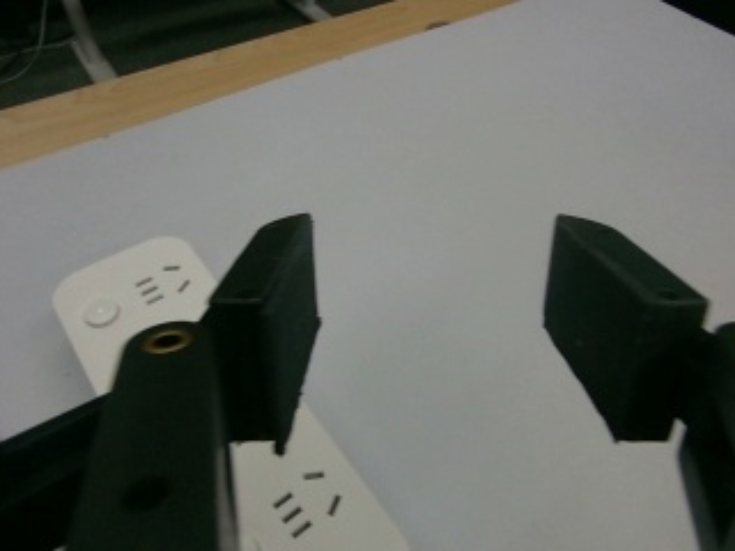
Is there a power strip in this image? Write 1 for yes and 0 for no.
1
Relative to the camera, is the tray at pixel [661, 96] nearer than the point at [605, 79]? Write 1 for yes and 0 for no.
No tray in view.
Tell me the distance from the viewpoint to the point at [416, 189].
34.8 cm.
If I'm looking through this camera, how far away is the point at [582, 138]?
39.8 cm.
